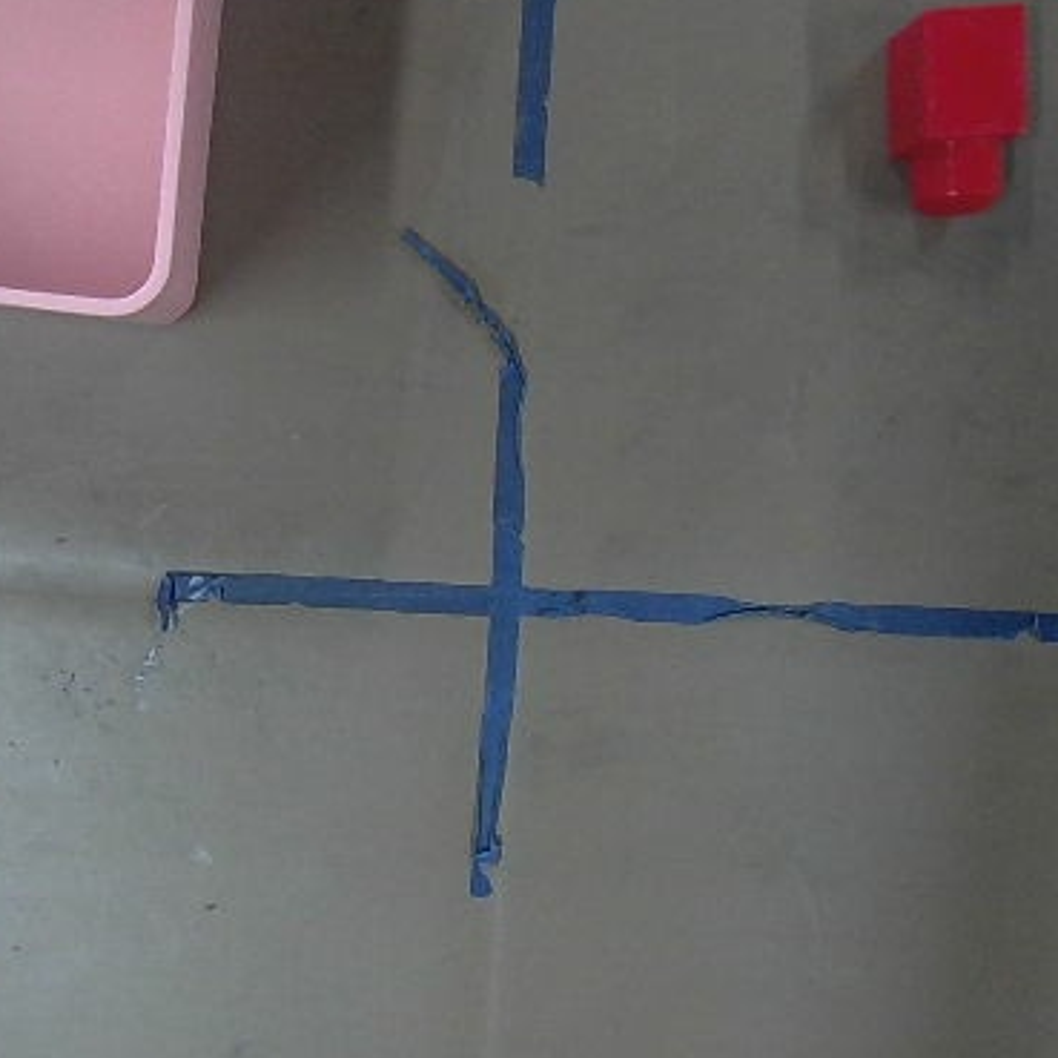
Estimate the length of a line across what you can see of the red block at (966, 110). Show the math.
True span ≈ 4.2 cm
Edge pixels: (887, 110), (1030, 110)
Span in pixels = 1030 - 887 = 143 px
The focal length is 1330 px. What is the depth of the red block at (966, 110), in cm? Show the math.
Distance = focal length * true span / span in pixels = 1330 * 4.2 / 143 = 39.1 cm
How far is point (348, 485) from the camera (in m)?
0.438
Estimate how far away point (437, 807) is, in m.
0.454
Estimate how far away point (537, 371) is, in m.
0.435
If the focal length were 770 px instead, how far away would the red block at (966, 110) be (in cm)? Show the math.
Distance = focal length * true span / span in pixels = 770 * 4.2 / 143 = 22.6 cm
